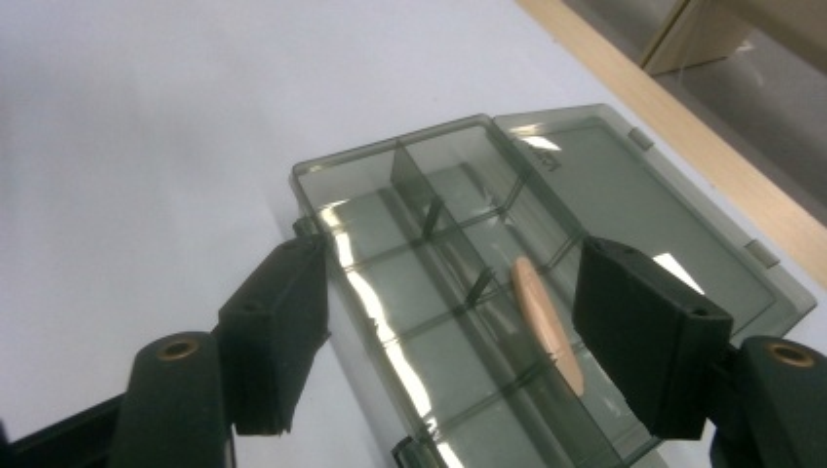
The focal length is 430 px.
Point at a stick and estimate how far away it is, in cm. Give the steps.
Position in the image: (549, 322)
Edge pixels: (514, 264), (580, 395)
Size in pixels = sqrt((580 - 514)**2 + (395 - 264)**2) = 147 px
Actual size ~ 7.6 cm
Depth = focal length * actual size / size in pixels = 430 * 7.6 / 147 = 22.2 cm
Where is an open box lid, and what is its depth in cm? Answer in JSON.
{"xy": [625, 195], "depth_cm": 30.2}
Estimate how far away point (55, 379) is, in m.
0.19
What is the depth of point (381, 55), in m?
0.36
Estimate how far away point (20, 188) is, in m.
0.24
